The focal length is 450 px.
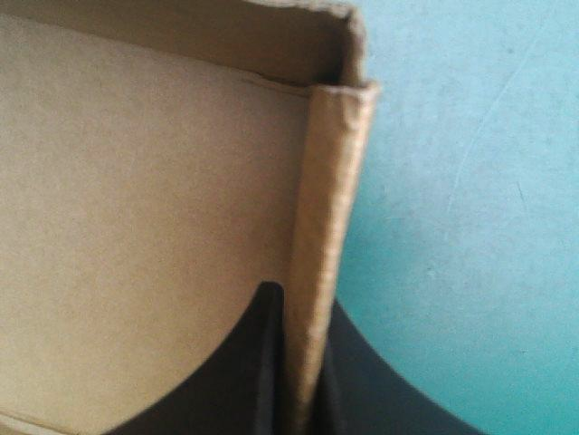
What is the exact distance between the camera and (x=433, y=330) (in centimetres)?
18.9

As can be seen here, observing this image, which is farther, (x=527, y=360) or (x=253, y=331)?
(x=527, y=360)

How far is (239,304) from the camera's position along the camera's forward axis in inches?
7.42

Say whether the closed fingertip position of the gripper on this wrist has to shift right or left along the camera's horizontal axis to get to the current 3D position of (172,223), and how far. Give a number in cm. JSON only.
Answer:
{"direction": "left", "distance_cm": 5.0}

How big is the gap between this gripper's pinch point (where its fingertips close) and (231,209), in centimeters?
7.1

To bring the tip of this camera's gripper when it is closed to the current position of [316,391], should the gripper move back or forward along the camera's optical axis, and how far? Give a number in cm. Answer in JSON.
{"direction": "back", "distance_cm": 3.9}

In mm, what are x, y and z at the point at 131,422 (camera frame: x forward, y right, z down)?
(61, -21, 30)

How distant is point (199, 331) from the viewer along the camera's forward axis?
0.630ft

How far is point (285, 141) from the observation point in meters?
0.176

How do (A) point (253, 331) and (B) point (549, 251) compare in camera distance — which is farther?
(B) point (549, 251)

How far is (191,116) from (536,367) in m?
0.175

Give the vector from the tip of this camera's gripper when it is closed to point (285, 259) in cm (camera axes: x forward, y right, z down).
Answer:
(6.1, -0.3, -0.6)

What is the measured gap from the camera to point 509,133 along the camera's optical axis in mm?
178

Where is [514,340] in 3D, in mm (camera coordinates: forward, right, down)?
(186, 93, 59)

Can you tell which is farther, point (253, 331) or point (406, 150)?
point (406, 150)

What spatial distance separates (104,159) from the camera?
0.186 m

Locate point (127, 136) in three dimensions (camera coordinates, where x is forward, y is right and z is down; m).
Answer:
(0.183, -0.066, -0.024)

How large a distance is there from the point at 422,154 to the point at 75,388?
181mm

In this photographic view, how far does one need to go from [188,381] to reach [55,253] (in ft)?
0.477

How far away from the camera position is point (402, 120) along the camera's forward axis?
180 millimetres

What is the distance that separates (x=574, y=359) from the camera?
0.185 metres

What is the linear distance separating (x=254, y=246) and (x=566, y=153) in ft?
0.423

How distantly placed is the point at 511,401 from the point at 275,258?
0.116 metres

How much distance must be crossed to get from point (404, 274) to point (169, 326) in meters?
0.102

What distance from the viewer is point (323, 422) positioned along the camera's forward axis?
72mm
